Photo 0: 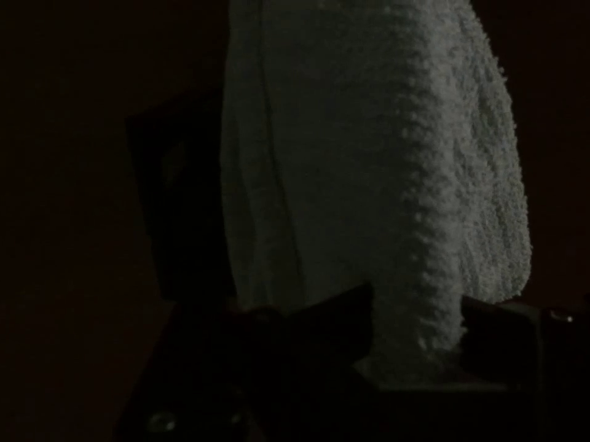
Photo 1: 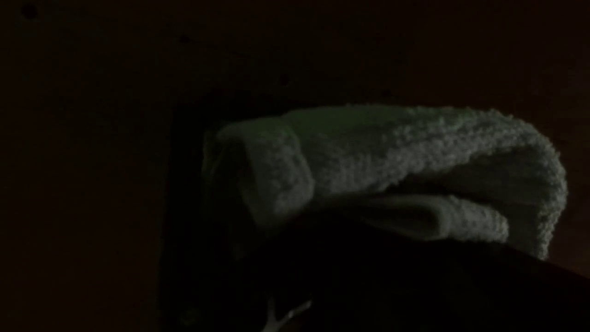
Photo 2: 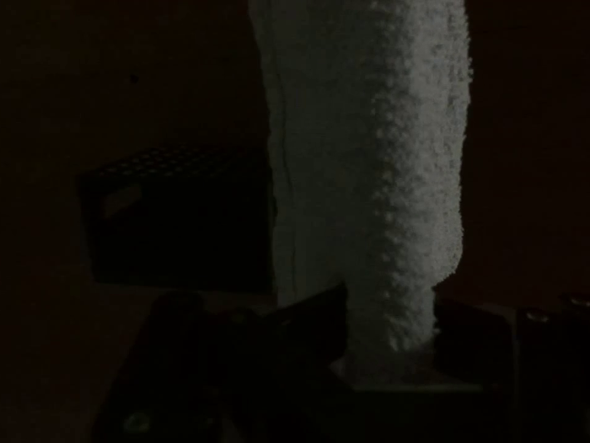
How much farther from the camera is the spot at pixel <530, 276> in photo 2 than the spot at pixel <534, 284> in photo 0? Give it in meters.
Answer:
0.061 m
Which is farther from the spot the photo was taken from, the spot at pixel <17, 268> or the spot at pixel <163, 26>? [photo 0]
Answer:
the spot at pixel <17, 268>
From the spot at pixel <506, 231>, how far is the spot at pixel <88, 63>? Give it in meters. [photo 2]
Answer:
0.405 m
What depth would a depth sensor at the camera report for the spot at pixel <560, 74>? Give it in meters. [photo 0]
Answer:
0.295 m
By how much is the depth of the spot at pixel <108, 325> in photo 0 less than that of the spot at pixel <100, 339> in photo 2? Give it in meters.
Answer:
0.152 m
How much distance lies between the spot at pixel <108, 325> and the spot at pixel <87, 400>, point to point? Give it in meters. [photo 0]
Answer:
0.080 m
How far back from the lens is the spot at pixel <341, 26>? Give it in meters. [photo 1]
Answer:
0.233 m
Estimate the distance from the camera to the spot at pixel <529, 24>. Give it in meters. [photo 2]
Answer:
0.349 m
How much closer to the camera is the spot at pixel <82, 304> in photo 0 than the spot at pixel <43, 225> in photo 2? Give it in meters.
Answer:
0.118 m
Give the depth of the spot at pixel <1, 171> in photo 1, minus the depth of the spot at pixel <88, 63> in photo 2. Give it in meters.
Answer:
-0.179 m
